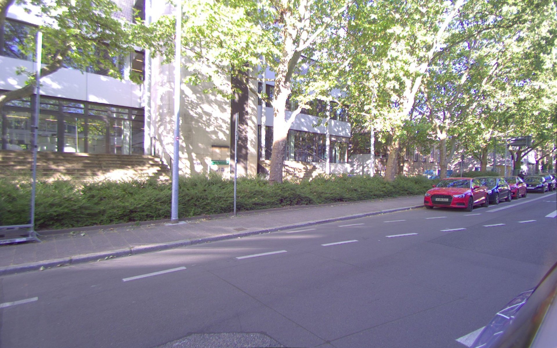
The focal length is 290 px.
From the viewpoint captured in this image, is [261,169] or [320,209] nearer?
[320,209]

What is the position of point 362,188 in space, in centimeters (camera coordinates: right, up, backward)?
(438, -88, -1441)

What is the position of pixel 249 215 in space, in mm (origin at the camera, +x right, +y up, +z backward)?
(-830, -1386, -9278)

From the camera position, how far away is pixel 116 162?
14166 mm

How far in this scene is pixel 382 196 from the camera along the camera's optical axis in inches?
601

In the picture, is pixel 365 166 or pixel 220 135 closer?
pixel 220 135

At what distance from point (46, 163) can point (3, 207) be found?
7.67 metres

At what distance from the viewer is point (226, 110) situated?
18345 millimetres

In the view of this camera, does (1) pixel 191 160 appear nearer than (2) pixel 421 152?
Yes

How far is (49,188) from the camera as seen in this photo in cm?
728

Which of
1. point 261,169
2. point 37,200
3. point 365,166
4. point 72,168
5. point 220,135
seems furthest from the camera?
point 365,166

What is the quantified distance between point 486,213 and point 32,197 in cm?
1451

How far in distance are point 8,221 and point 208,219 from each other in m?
4.39

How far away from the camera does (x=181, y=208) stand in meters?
8.43

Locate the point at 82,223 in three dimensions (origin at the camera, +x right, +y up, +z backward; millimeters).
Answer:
(-4572, -1215, -6835)

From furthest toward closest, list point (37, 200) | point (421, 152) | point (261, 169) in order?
point (421, 152) > point (261, 169) > point (37, 200)

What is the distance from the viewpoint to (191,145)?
16.9 meters

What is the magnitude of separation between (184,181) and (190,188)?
1.04 metres

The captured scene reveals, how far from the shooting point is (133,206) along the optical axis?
7.61 meters

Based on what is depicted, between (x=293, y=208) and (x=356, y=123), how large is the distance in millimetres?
35517

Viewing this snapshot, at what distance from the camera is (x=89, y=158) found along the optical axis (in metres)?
13.7

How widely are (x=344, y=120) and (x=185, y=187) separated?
89.9 ft

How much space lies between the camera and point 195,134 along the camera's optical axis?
55.8ft
